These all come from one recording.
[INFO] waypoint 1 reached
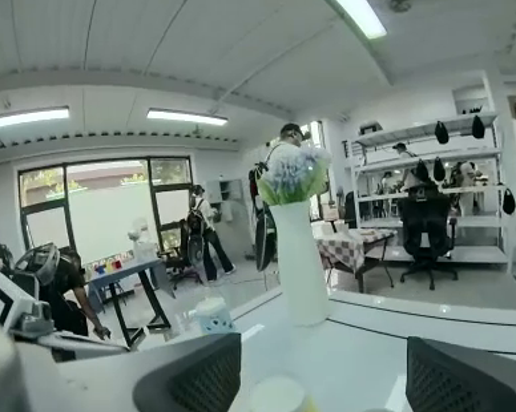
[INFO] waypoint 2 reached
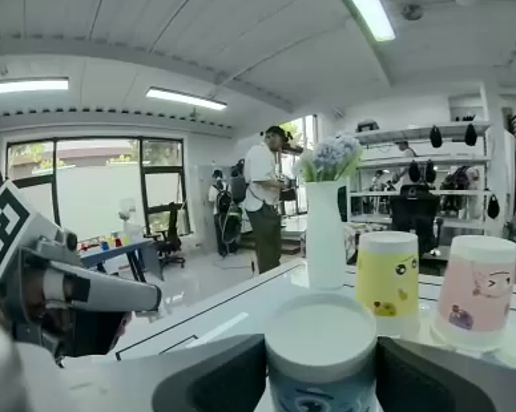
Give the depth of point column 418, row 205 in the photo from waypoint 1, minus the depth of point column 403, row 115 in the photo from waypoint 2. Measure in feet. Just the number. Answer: -13.8
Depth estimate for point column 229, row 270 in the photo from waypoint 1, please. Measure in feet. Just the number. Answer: 12.3
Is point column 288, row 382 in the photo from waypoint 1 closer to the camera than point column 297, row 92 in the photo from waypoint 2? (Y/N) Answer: Y
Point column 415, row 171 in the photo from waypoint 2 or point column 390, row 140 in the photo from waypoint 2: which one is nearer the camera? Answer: point column 415, row 171 in the photo from waypoint 2
